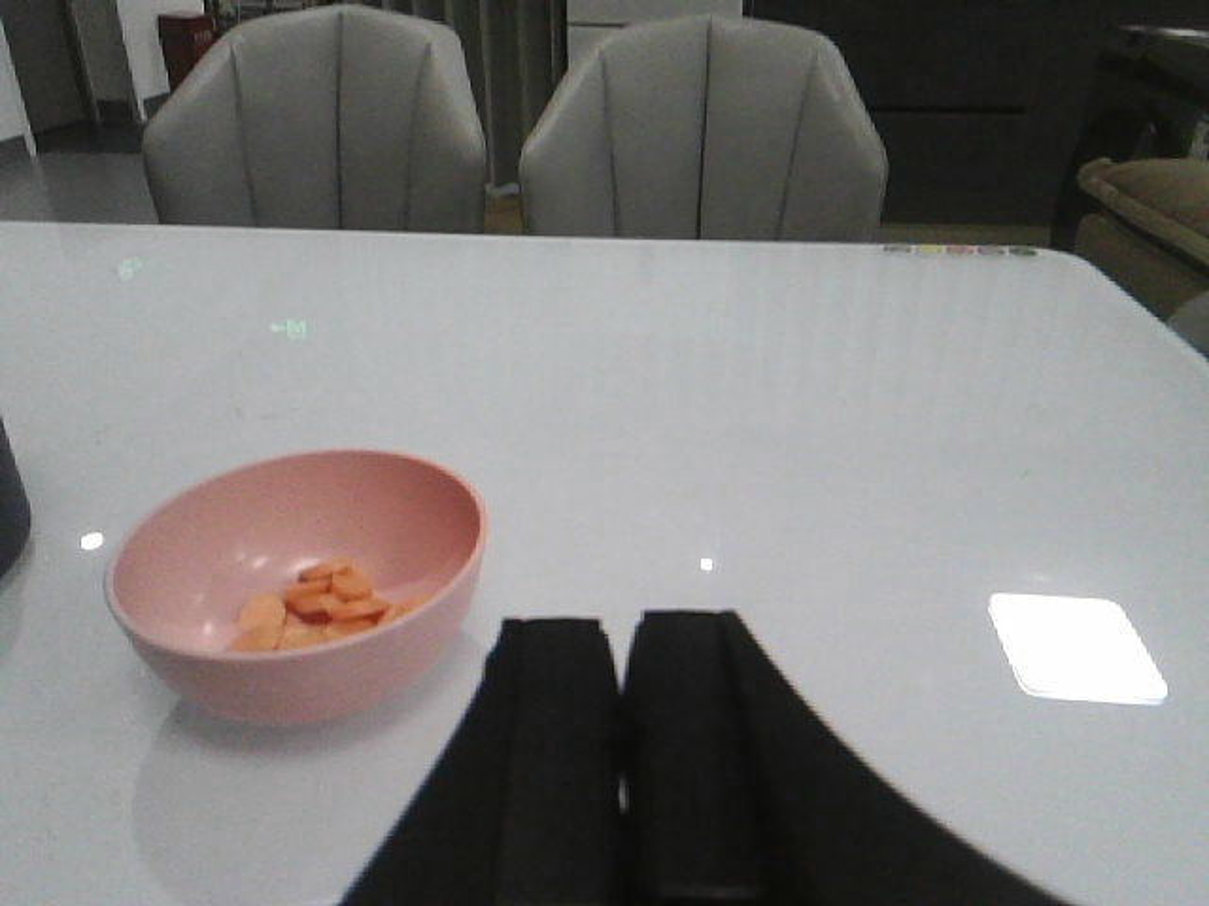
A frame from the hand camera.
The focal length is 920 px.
Q1. How far from the camera would you say the pink bowl seen at column 237, row 536 is, in centimetres? No need to be exact. Reply in plain English.
A1. Approximately 38 cm.

Q2. Let's figure out how wide the pink bowl seen at column 237, row 536 is. Use centimetres. No need to be exact. Reply in plain English.
A2. Best guess: 13 cm.

